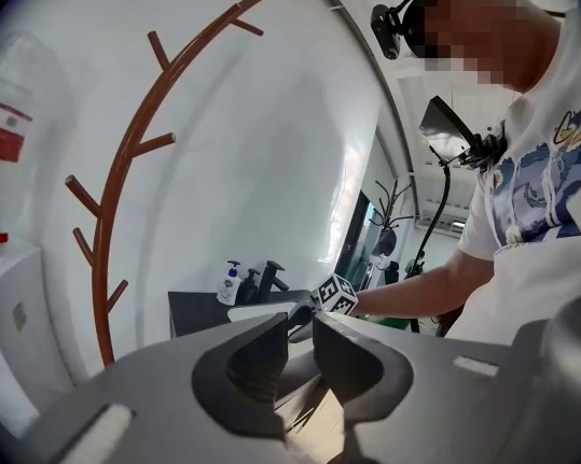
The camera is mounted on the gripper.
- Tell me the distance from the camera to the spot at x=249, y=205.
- approx. 647 millimeters
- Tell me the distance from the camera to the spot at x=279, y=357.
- approx. 92 millimeters
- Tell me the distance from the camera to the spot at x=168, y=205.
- approx. 458 millimeters
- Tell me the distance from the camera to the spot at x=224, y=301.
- approx. 569 millimeters
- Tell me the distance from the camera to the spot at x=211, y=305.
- approx. 534 millimeters
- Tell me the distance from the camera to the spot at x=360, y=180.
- approx. 1209 millimeters
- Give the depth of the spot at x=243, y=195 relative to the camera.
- approx. 619 millimeters
